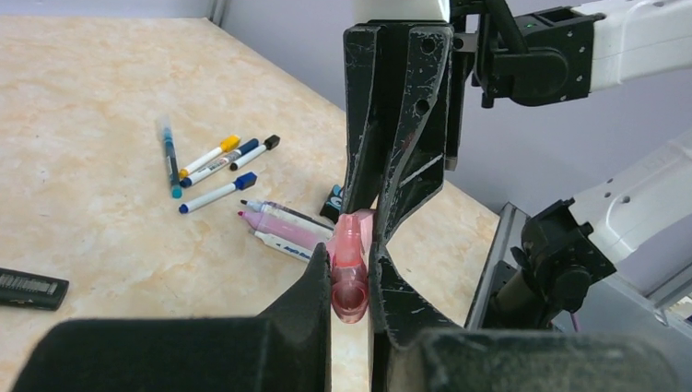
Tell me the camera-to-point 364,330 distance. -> About 38.2 cm
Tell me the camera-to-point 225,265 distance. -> About 37.3 cm
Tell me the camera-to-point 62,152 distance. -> About 39.5 cm
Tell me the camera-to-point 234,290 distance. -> About 35.7 cm
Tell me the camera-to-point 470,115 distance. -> About 72.1 cm
